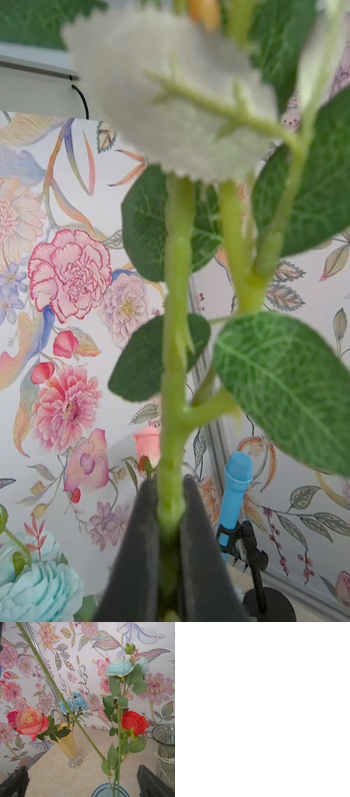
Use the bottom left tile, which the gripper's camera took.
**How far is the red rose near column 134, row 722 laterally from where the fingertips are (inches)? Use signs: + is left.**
-5.5

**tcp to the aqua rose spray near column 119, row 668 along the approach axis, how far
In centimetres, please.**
21.5

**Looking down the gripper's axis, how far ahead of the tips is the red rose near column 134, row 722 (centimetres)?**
19.7

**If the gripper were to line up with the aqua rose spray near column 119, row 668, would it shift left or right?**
right

